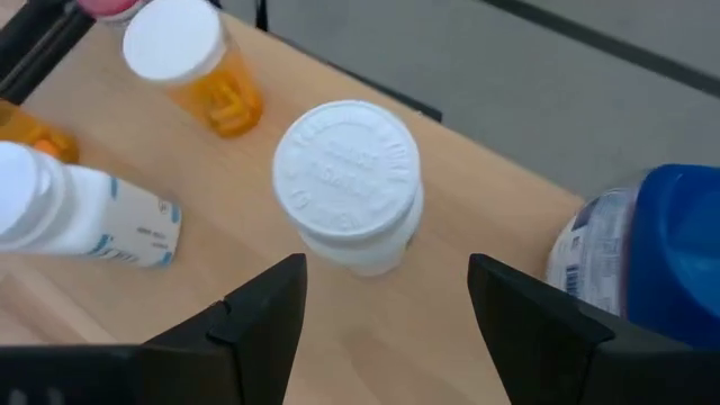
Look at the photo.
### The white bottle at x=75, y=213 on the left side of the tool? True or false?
true

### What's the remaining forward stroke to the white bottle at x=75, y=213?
about 3.2 cm

